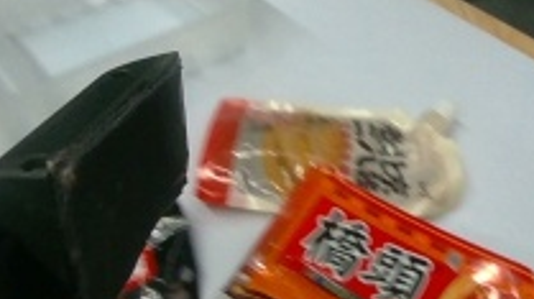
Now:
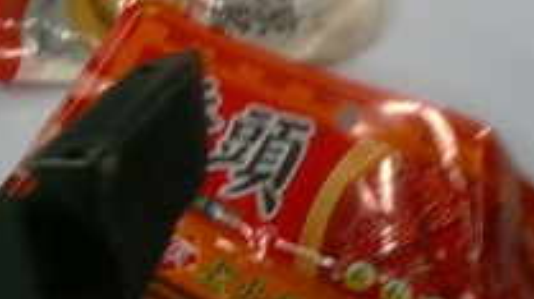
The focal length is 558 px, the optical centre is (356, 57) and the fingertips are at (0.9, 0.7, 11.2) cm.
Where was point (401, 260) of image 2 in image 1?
out of view
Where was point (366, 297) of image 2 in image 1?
out of view
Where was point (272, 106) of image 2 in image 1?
[402, 246]
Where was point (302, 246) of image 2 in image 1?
out of view
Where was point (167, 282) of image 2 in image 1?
out of view
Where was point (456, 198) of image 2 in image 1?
out of view
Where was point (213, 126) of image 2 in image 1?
[365, 255]
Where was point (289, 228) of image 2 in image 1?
out of view
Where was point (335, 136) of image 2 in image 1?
[446, 271]
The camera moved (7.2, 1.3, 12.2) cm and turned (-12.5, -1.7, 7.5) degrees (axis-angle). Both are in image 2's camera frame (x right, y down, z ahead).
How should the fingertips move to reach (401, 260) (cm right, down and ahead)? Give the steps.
Match in image 1: out of view, so can't triangulate
Depth: about 15.6 cm
Right of the camera = (x - centre x) * depth / focal length = (401 - 356) * 15.6 / 558 = 1.3 cm
Down from the camera = (y - centre y) * depth / focal length = (260 - 57) * 15.6 / 558 = 5.7 cm
Offset = (right, down, depth) - fingertips = (1.3, 5.7, 15.6) - (0.9, 0.7, 11.2) = (0.4, 5.0, 4.4) cm
Between the fingers? no
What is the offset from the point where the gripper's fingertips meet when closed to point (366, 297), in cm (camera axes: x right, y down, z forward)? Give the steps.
Match in image 1: out of view, so can't triangulate
Depth: about 15.2 cm
Right of the camera = (x - centre x) * depth / focal length = (366 - 356) * 15.2 / 558 = 0.3 cm
Down from the camera = (y - centre y) * depth / focal length = (297 - 57) * 15.2 / 558 = 6.5 cm
Offset = (right, down, depth) - fingertips = (0.3, 6.5, 15.2) - (0.9, 0.7, 11.2) = (-0.6, 5.8, 4.0) cm
Between the fingers? no
